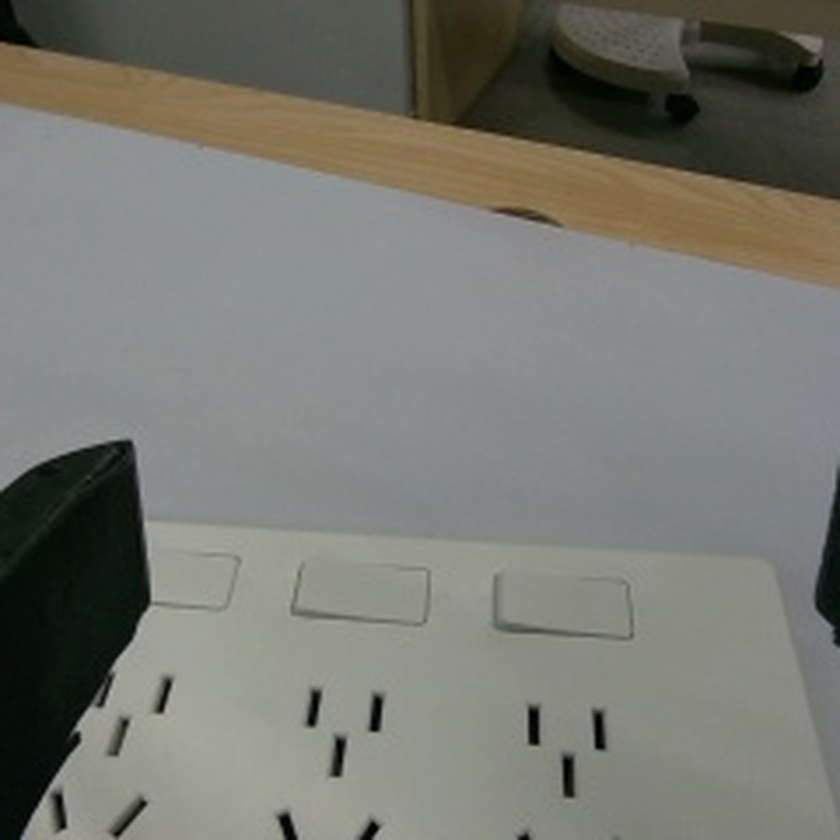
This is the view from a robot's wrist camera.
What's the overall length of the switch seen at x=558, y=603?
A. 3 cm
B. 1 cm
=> A. 3 cm
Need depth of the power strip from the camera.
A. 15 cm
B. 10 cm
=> A. 15 cm
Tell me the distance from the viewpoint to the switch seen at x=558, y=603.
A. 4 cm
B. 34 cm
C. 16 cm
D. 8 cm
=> C. 16 cm
